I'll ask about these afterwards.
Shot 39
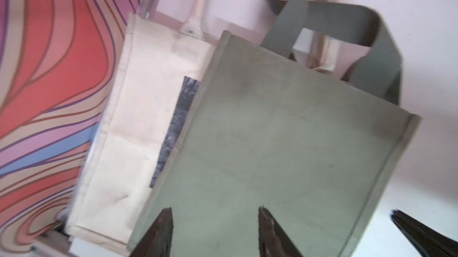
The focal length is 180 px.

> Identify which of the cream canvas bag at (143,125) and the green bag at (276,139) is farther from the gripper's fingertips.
the cream canvas bag
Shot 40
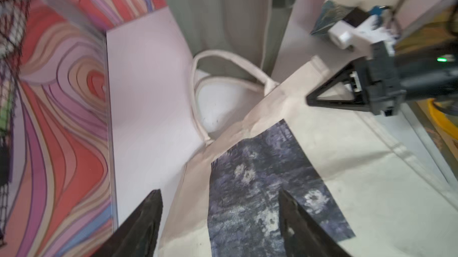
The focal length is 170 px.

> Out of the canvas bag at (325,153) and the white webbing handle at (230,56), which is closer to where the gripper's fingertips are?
the canvas bag
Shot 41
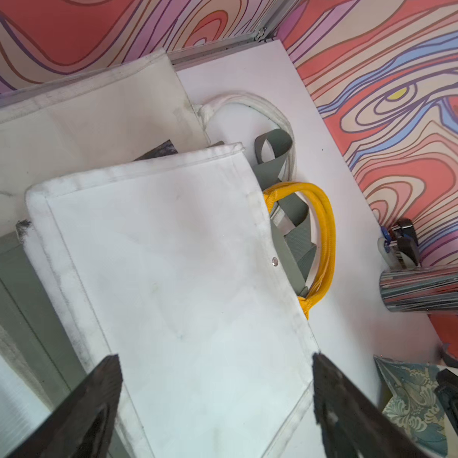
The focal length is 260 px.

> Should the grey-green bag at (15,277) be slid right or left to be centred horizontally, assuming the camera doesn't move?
right
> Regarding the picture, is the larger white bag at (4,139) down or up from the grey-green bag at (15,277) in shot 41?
up
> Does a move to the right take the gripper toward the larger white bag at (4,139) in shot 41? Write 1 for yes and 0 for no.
0
